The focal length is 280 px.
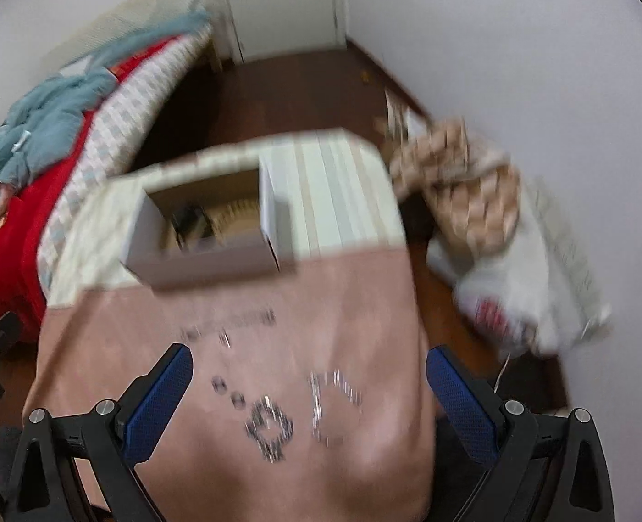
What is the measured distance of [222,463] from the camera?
22.0 centimetres

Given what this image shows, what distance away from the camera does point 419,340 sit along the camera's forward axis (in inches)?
11.11

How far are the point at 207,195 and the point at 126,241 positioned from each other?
0.128 meters

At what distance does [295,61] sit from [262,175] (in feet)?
6.367

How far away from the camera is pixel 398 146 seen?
2.616ft

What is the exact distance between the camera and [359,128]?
1189 mm

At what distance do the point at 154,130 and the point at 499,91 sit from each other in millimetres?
1732

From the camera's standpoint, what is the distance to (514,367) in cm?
60.2

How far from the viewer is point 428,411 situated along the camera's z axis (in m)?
0.255

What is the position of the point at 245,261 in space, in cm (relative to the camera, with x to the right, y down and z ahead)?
(-8.3, 0.1, 30.3)

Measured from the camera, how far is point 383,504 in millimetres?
192

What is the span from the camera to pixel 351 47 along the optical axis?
1.766 metres

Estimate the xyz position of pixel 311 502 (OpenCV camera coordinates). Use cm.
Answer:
(-0.6, 23.1, 19.8)

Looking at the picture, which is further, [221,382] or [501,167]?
[501,167]

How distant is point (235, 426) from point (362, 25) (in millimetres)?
2199

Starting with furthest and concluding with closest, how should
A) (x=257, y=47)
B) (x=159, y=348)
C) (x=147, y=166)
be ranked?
(x=257, y=47)
(x=147, y=166)
(x=159, y=348)

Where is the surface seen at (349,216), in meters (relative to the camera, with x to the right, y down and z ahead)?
(0.037, -0.058, 0.361)

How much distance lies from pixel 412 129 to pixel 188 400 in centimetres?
92.1

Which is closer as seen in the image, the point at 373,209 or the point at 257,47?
the point at 373,209

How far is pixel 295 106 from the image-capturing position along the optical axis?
4.345ft

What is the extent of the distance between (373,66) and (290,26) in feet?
2.685

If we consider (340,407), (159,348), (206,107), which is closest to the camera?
(340,407)

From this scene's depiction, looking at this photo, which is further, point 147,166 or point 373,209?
point 147,166
